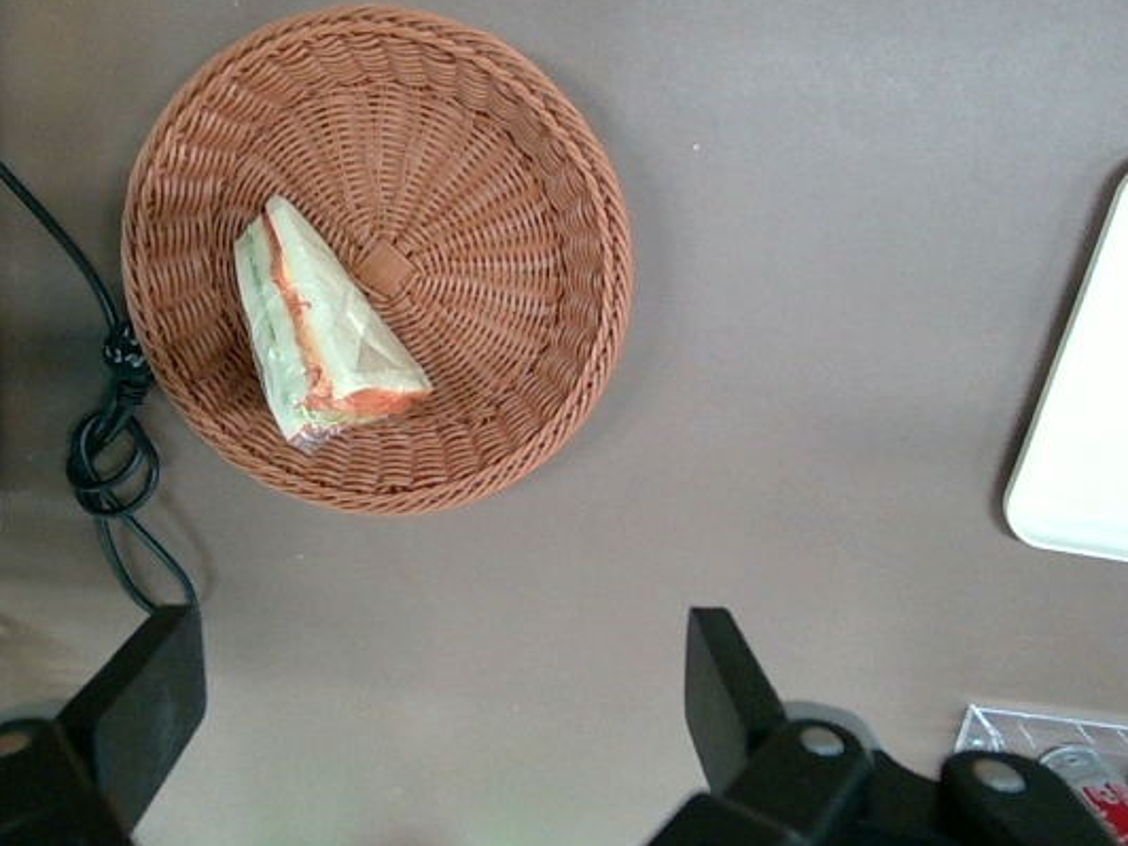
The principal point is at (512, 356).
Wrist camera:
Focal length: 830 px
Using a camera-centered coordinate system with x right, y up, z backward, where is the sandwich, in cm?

(-9.1, -0.6, -41.9)

